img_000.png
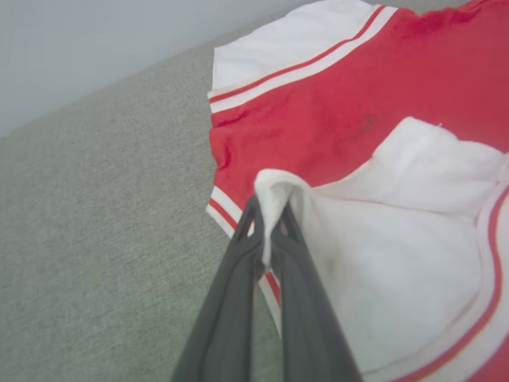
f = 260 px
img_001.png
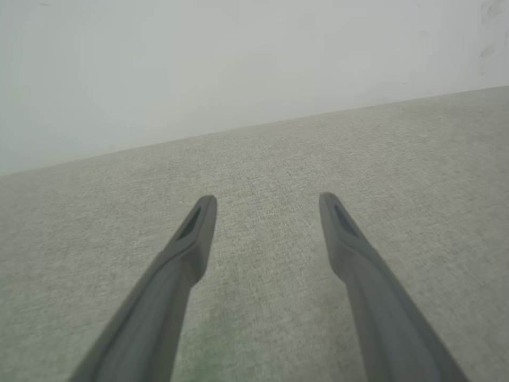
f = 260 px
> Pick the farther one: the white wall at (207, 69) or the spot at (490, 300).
the white wall at (207, 69)
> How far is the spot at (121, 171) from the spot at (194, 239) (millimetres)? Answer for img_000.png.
~85 millimetres
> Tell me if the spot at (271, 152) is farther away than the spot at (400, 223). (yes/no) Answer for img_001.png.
yes
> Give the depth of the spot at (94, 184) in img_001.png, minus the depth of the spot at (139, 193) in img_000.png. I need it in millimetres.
60 millimetres
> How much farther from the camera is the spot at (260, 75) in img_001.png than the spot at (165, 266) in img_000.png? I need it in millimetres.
313 millimetres
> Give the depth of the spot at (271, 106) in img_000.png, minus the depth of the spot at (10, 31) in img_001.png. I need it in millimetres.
-180 millimetres
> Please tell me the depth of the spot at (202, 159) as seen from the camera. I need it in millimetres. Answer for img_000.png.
~185 millimetres
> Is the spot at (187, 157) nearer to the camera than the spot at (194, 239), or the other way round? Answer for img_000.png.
the spot at (194, 239)
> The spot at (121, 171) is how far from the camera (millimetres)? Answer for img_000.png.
~199 millimetres
